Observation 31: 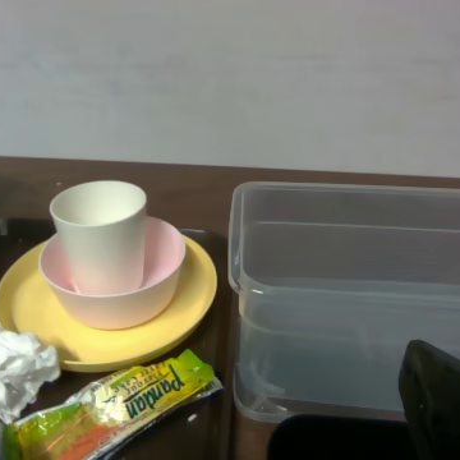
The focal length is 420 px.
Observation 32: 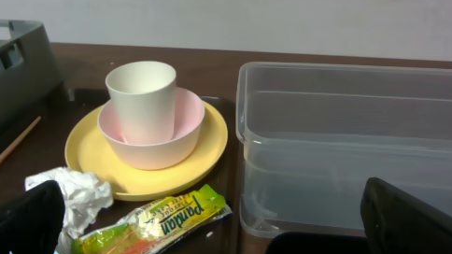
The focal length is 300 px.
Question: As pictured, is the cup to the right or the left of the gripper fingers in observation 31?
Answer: left

